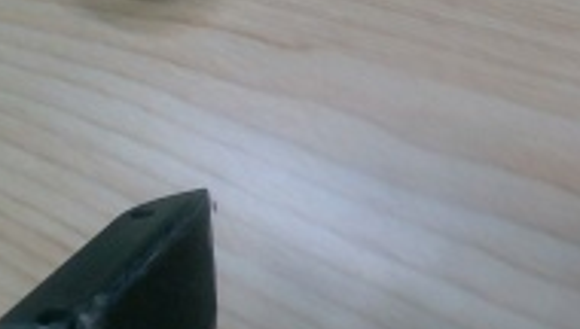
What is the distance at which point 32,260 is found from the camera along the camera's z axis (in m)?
0.157

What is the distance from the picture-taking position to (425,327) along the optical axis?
0.413 ft

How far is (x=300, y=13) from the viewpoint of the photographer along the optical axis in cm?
18.5

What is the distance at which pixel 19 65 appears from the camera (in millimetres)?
196

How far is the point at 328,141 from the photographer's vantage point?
0.517 ft

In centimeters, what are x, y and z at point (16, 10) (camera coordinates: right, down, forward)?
(-7.8, -4.4, 21.1)

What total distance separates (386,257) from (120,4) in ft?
0.375

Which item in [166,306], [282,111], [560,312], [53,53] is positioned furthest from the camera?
[53,53]

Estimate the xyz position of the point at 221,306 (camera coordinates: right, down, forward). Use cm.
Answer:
(-1.4, 2.9, 13.9)

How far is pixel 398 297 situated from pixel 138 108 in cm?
8.5

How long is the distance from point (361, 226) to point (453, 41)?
58 mm

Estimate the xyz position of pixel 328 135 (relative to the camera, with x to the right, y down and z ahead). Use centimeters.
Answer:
(1.0, -0.7, 15.8)

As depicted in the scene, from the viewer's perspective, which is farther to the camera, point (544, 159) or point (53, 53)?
point (53, 53)

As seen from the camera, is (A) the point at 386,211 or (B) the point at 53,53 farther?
(B) the point at 53,53

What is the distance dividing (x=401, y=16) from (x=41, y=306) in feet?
0.430

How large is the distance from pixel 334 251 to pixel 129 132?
2.51 inches

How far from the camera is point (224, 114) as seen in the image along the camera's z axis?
0.170 m

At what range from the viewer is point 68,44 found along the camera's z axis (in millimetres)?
197

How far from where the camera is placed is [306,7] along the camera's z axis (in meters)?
0.186

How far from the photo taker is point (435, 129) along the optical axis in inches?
6.00

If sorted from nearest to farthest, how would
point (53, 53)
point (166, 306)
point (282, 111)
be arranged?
point (166, 306) → point (282, 111) → point (53, 53)

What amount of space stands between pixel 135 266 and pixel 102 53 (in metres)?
0.126

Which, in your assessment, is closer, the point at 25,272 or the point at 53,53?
the point at 25,272
